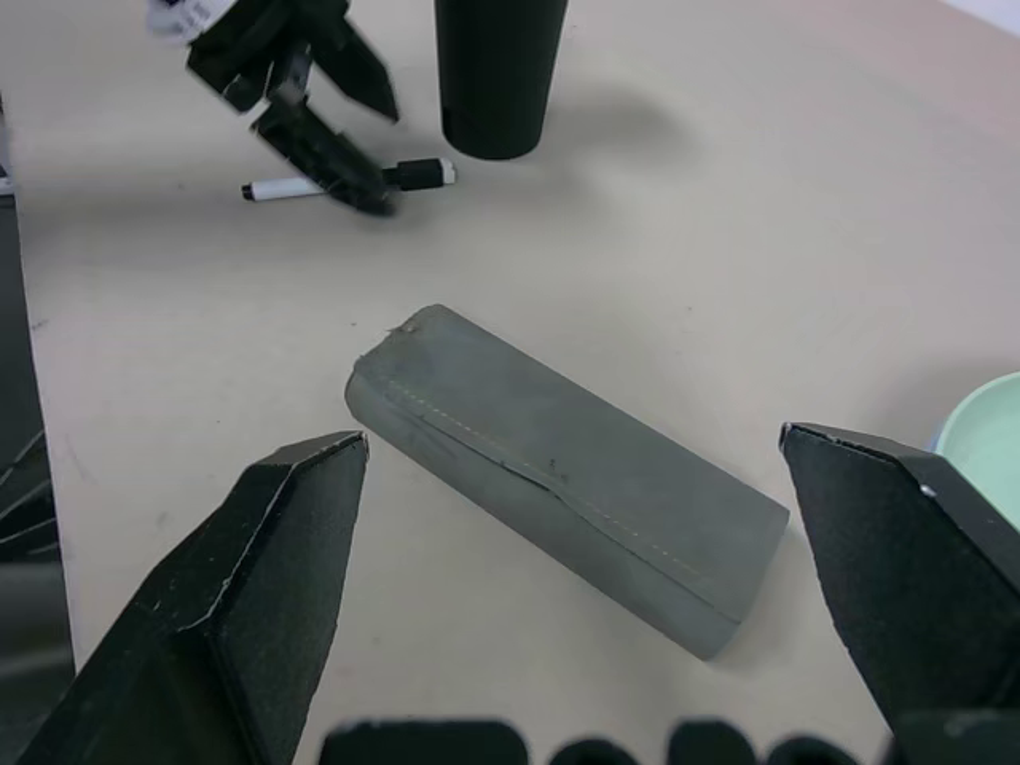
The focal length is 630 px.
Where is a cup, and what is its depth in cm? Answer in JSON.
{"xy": [496, 72], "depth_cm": 30.9}
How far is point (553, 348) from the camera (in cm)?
26.5
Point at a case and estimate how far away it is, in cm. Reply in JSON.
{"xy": [564, 477], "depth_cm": 21.7}
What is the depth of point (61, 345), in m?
0.255
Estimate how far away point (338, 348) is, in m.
0.263
